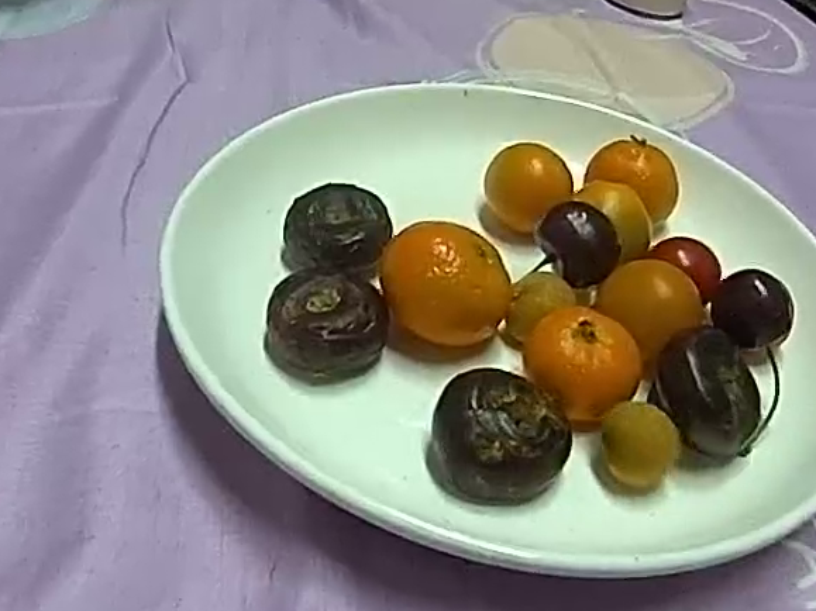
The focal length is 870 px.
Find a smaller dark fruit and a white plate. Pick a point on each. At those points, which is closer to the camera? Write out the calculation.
Smaller dark fruit: at (327, 321), depth ≈ 27.3 cm
White plate: at (420, 142), depth ≈ 36.9 cm
Compare the depths: 27.3 < 36.9
Closer to the camera: smaller dark fruit
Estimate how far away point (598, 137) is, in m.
0.367
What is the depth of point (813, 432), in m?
0.257
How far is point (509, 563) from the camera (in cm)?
20.5
